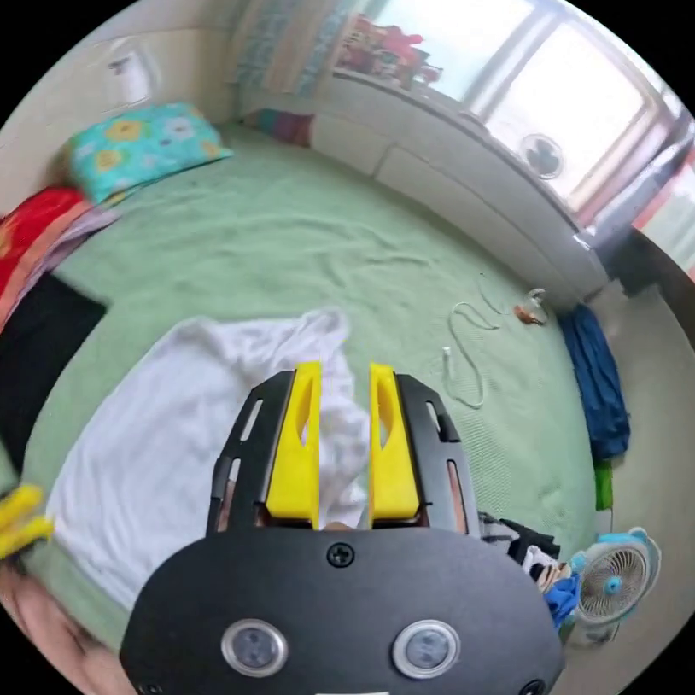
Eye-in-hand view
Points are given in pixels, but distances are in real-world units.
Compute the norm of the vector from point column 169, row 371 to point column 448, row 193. About 116.6cm.
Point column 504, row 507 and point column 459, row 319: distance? About 44.4cm.
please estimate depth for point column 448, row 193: About 88.8cm.
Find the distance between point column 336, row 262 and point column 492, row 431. About 48.0cm.
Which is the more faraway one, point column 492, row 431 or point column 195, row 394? Point column 492, row 431.
